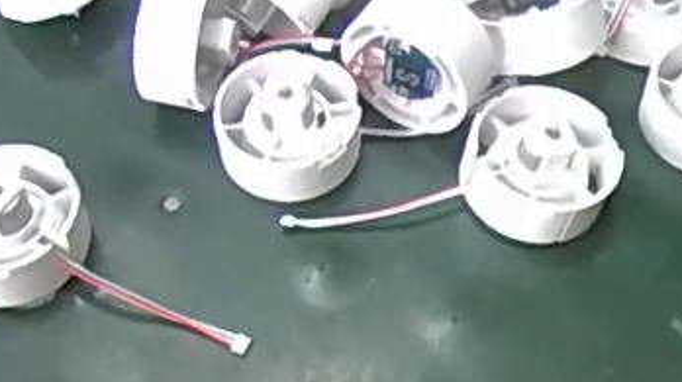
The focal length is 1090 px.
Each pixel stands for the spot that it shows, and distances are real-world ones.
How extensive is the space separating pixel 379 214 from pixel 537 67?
0.083 meters

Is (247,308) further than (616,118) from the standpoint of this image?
No

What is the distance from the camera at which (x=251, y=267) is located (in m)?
0.397

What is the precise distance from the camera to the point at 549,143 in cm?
39.3

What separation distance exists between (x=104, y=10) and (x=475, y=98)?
0.164m

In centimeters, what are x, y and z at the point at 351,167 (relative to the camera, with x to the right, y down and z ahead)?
(0.4, -0.9, 42.4)

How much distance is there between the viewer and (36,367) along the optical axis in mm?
378

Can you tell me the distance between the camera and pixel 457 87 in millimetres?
402

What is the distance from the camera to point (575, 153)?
399 mm

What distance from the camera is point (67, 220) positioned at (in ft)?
1.238

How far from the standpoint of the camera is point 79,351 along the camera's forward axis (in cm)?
38.2

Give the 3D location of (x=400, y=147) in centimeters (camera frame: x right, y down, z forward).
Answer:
(2.4, -1.7, 43.2)

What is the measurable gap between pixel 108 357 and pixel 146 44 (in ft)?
0.379

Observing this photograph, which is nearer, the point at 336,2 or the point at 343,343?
the point at 343,343

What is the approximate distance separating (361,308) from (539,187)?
0.079m

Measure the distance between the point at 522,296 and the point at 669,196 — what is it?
0.243 ft

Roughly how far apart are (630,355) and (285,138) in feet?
0.477

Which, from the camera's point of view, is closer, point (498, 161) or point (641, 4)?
point (498, 161)

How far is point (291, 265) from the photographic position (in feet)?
1.306

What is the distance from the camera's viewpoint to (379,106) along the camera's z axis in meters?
0.430

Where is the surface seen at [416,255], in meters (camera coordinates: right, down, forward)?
(0.028, 0.024, 0.402)
